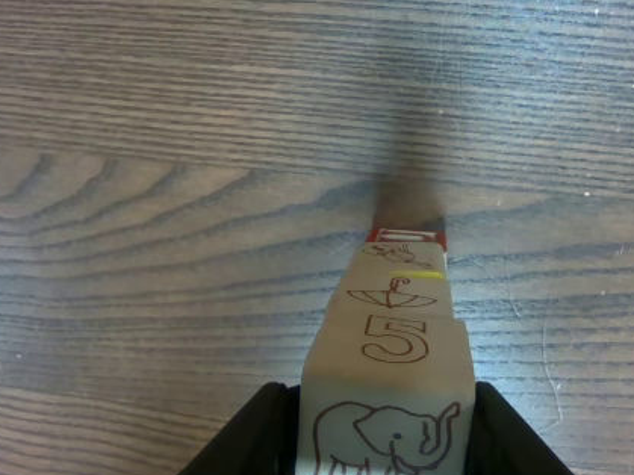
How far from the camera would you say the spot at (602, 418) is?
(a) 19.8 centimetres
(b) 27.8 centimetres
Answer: (a)
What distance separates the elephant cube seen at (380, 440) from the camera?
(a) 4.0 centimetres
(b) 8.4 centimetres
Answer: (b)
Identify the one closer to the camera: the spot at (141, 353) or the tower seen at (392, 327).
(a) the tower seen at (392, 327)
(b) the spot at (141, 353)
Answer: (a)
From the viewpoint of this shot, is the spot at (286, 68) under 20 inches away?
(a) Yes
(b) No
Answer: (a)
